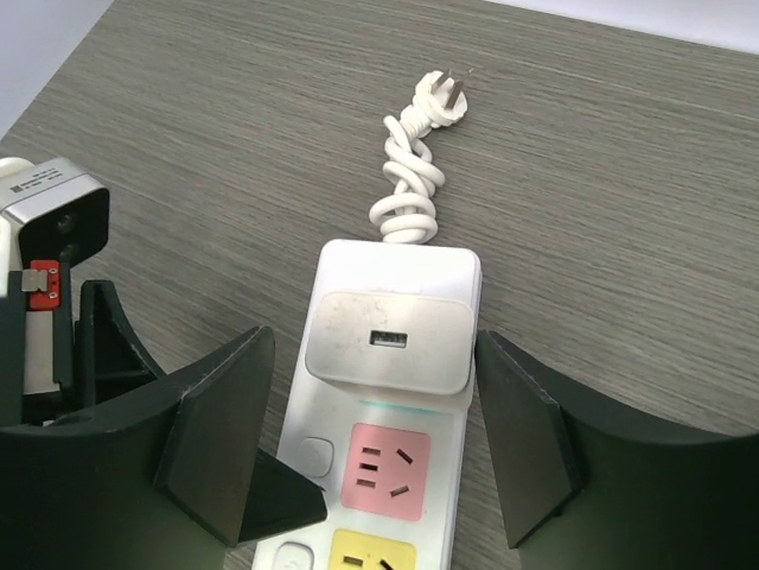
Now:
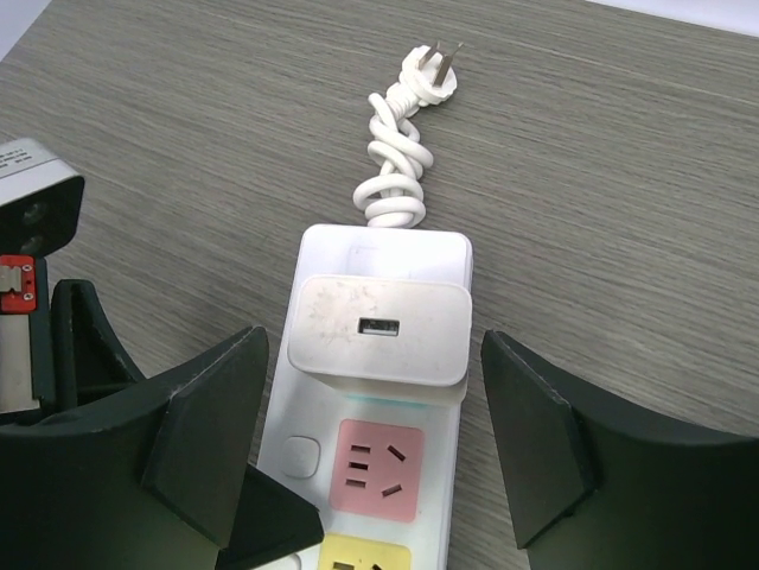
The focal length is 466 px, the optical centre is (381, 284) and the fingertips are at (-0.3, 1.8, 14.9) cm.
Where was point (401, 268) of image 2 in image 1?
[412, 284]
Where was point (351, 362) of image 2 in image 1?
[363, 371]
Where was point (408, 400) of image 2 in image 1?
[416, 407]
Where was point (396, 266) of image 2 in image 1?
[407, 281]
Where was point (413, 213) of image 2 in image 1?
[426, 229]
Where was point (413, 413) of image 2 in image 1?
[420, 419]
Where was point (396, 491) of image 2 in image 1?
[404, 491]
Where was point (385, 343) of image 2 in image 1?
[394, 354]
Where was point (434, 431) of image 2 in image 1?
[440, 436]
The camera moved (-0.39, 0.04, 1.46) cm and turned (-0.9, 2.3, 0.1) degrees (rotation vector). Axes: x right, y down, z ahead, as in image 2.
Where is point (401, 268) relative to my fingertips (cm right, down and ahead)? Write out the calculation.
Match in image 1: (412, 284)
Lens distortion: small
With the camera's turn undone = (412, 284) rotated by (0.9, -2.3, -0.1) degrees = (393, 277)
Shift in y = 277 - 268 = 9 px, too small to triangulate
Depth by eye ≈ 20.1 cm
Right of the camera = (x - centre x) · depth / focal length = (401 - 381) · 20.1 / 466 = 0.9 cm
Down from the camera = (y - centre y) · depth / focal length = (268 - 284) · 20.1 / 466 = -0.7 cm
From the fingertips = (right, down, depth) - fingertips = (0.9, -0.7, 20.1) - (-0.3, 1.8, 14.9) = (1.2, -2.5, 5.2) cm
Between the fingers? no
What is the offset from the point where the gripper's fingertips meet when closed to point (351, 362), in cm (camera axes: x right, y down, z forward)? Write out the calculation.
Match in image 1: (363, 371)
Lens distortion: too large to triangulate
Depth by eye ≈ 13.5 cm
Right of the camera = (x - centre x) · depth / focal length = (351 - 381) · 13.5 / 466 = -0.9 cm
Down from the camera = (y - centre y) · depth / focal length = (362 - 284) · 13.5 / 466 = 2.3 cm
From the fingertips = (right, down, depth) - fingertips = (-0.9, 2.3, 13.5) - (-0.3, 1.8, 14.9) = (-0.6, 0.5, -1.4) cm
Between the fingers? yes
